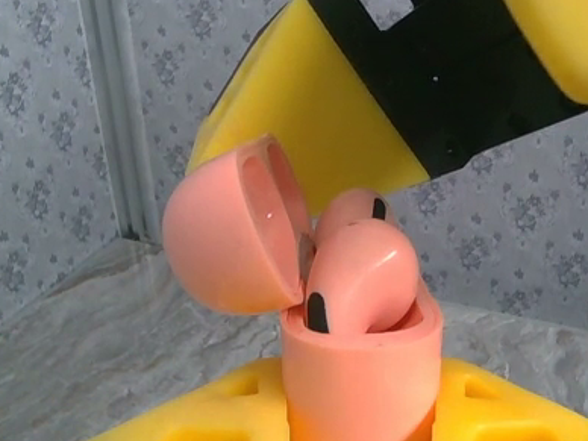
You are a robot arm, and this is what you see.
Range to the pink charging case at (362, 426)? (in centimeters) Leave out the unit.
=> 7.1
Is point (231, 287) nearer to the camera than point (31, 47), or the other way round?
=> point (231, 287)
Would point (582, 246) be more than 31 cm from the camera in this shot? Reply YES or NO.
=> YES
